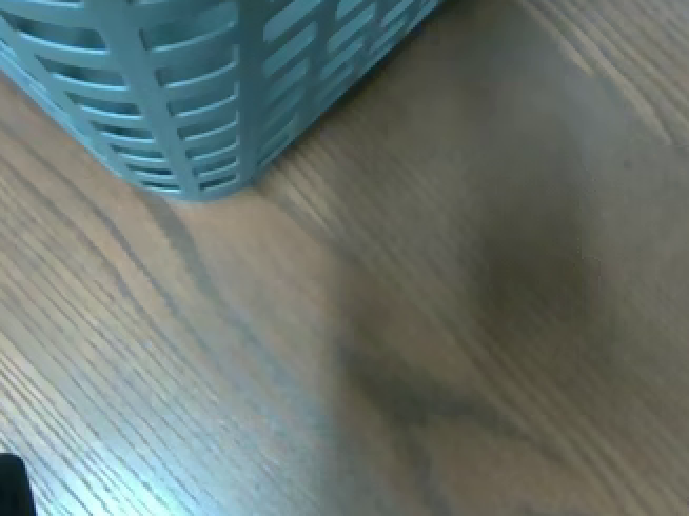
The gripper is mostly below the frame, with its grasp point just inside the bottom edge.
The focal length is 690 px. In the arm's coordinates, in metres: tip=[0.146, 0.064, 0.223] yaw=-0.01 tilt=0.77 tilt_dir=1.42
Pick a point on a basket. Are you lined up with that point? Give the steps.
Basket: pixel (182, 3)
Going straight down, the gripper lands at: (288, 479)
Error right in the image ≈ -0.037 m
Error up in the image ≈ 0.109 m
Image right, in the arm's axes = (cos(yaw), sin(yaw)) = (cos(-0.01), sin(-0.01)) = (1.000, -0.010)
Image up, in the arm's axes = (-sin(yaw), cos(yaw)) = (0.010, 1.000)
Move = error right × image right + error up × image up = -0.037 × (1.000, -0.010) + 0.109 × (0.010, 1.000) = (-0.036, 0.109) m
Goal = tip + move = (0.146, 0.064) + (-0.036, 0.109) = (0.110, 0.173) m
Length of the move = √((-0.036)² + 0.109²) = 0.115 m
Lined up (within 0.02 m)? 0.115 ≥ 0.02, so no
